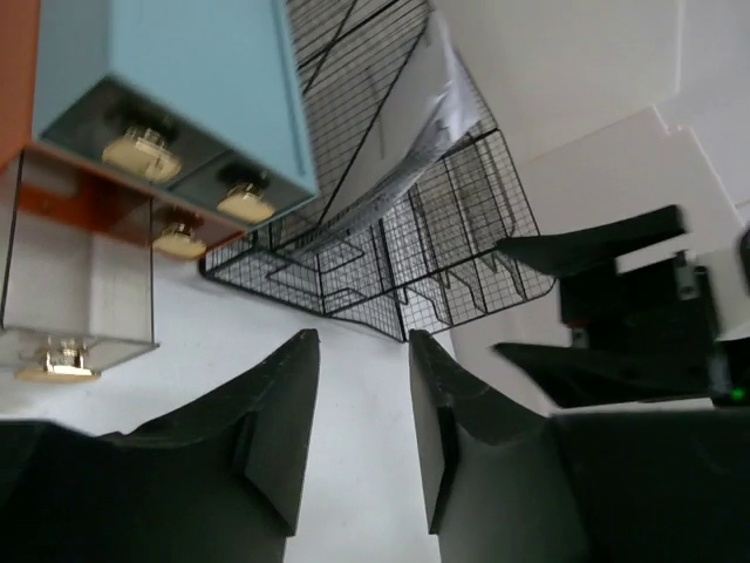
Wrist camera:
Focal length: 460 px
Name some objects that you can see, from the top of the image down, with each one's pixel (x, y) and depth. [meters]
blue drawer box: [198, 102]; 0.261 m
clear plastic bag: [431, 106]; 0.406 m

